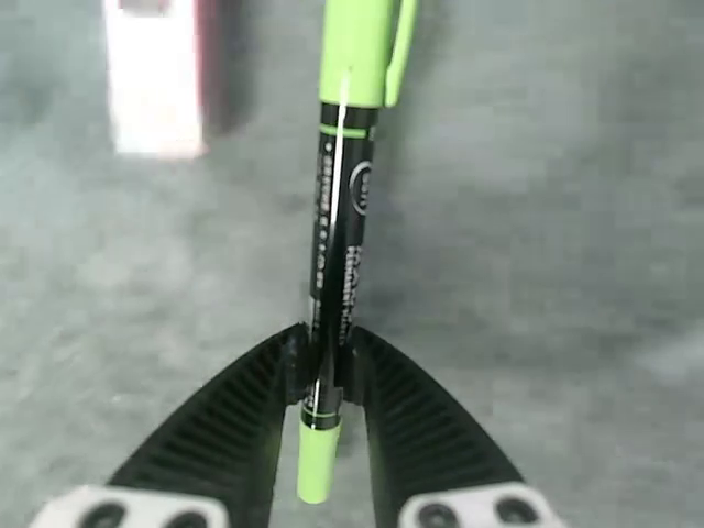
[request] What depth does the camera see point x=593, y=158 at? Tell me briefly.
[reply] It's about 0.111 m away.
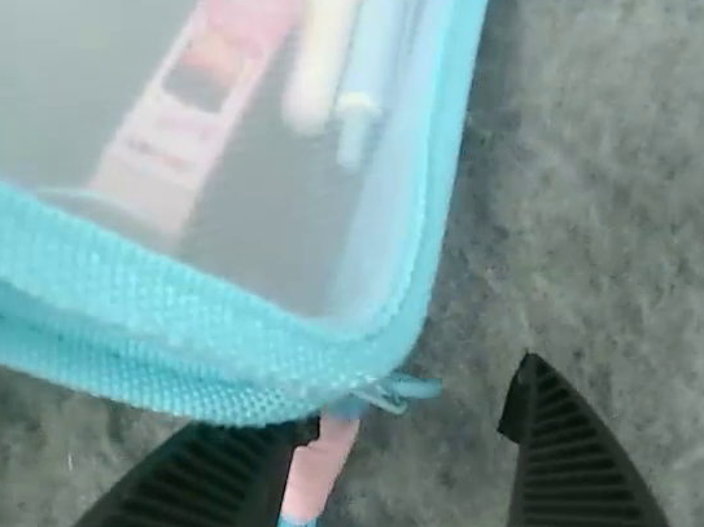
[request] What depth does the camera see point x=612, y=102 at? Tell me briefly.
[reply] It's about 0.175 m away.
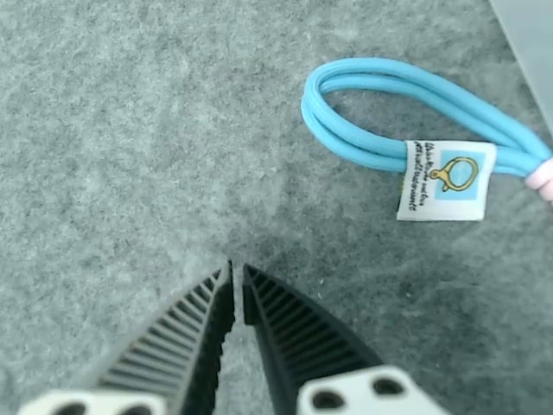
[request] What depth does the camera see point x=59, y=152 at? Tell me briefly.
[reply] It's about 0.182 m away.
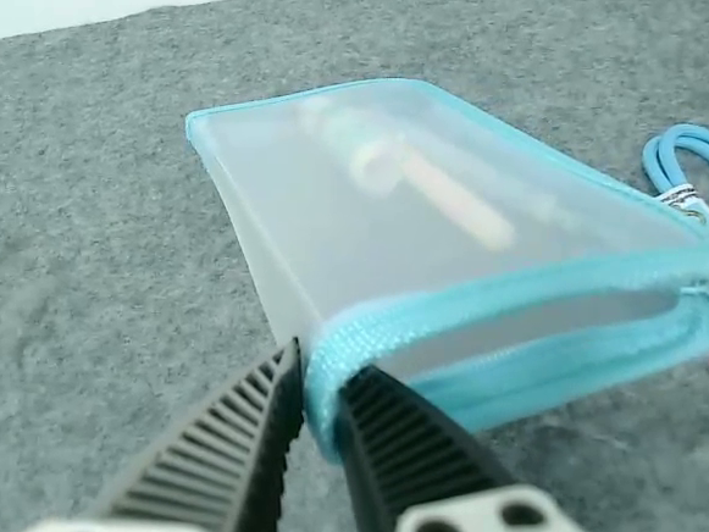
[request] What depth does the camera see point x=452, y=463 at? Tell me briefly.
[reply] It's about 0.087 m away.
